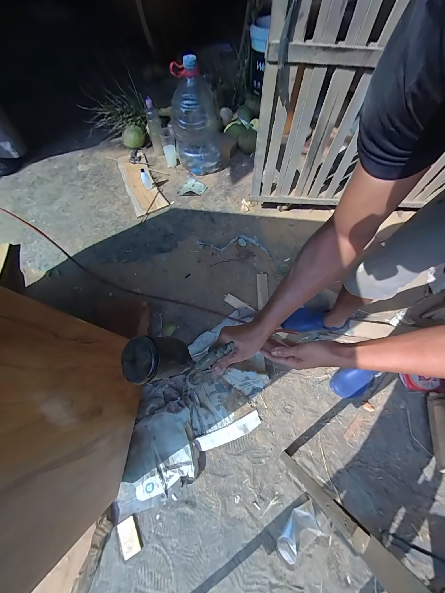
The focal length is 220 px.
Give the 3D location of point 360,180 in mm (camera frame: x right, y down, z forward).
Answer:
(188, -158, 299)

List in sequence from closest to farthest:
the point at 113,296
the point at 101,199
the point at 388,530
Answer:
the point at 388,530, the point at 113,296, the point at 101,199

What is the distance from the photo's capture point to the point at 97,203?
1.197m

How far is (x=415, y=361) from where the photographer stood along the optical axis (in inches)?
14.08

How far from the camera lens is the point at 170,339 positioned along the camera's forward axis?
1.453 feet

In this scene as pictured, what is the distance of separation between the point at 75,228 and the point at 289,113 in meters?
1.079

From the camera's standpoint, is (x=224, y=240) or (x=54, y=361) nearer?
(x=54, y=361)

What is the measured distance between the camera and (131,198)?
47.09 inches

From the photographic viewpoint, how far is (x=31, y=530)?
1.280 feet

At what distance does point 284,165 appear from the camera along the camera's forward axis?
0.902m

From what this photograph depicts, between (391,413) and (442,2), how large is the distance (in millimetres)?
1093

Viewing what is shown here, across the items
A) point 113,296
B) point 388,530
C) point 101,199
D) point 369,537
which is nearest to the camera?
point 369,537

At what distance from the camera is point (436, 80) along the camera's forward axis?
0.565ft

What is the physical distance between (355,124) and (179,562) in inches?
61.47

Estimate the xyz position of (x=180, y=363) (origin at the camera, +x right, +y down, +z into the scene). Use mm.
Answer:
(-82, 130, 427)

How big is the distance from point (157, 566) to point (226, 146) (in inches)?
71.83

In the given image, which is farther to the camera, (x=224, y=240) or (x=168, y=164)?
(x=168, y=164)

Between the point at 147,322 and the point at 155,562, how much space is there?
79.0cm

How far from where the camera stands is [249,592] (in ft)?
2.148

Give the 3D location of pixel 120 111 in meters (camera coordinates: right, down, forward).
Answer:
(-0.604, -1.098, 1.306)

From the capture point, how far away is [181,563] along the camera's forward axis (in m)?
0.686

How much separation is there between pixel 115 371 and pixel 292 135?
39.29 inches
